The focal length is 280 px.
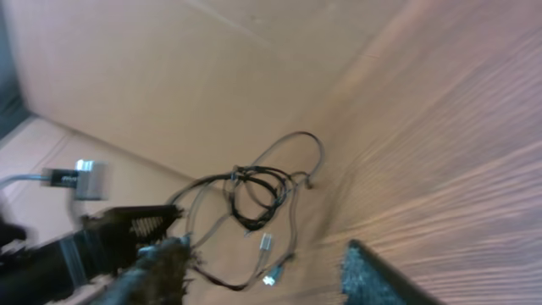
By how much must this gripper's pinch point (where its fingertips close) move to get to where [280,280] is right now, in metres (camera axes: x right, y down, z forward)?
(0.023, 0.210, 0.422)

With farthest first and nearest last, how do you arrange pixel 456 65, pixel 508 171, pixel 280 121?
pixel 280 121
pixel 456 65
pixel 508 171

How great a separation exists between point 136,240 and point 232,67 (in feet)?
1.554

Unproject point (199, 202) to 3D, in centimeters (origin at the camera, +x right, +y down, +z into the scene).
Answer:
(-28.0, 21.0, 111.3)

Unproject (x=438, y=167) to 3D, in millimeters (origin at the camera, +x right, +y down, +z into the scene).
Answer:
(192, 18, 309)

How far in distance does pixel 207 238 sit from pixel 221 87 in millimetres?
620

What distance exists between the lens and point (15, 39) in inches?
27.78

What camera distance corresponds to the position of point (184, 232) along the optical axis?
1037 mm

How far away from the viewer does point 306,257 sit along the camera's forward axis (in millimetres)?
469

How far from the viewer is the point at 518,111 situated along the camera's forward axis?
0.255 metres

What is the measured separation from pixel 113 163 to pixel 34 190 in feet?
0.794

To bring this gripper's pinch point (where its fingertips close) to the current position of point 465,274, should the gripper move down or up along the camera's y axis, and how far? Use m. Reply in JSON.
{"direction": "down", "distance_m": 0.075}

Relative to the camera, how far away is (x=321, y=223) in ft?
1.548

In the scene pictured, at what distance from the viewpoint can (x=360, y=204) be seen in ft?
1.315

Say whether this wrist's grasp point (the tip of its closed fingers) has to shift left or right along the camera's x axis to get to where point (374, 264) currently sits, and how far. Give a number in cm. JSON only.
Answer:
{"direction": "right", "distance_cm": 2.8}

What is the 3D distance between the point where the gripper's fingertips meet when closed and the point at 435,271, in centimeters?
25.1

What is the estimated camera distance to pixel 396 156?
37.3 cm

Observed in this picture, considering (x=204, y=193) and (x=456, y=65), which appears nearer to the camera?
(x=456, y=65)

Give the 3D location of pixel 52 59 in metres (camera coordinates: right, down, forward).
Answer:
(-0.589, -0.248, 0.740)

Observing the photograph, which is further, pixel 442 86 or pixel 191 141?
pixel 191 141

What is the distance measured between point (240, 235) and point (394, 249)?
1.863 ft

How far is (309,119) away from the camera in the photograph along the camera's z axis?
69.2 centimetres

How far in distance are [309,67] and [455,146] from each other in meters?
0.401

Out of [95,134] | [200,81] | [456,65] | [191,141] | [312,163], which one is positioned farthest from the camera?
[95,134]

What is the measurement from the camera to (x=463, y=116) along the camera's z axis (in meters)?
0.304

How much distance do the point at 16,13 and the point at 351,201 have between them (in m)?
0.855

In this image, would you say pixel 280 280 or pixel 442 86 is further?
pixel 280 280
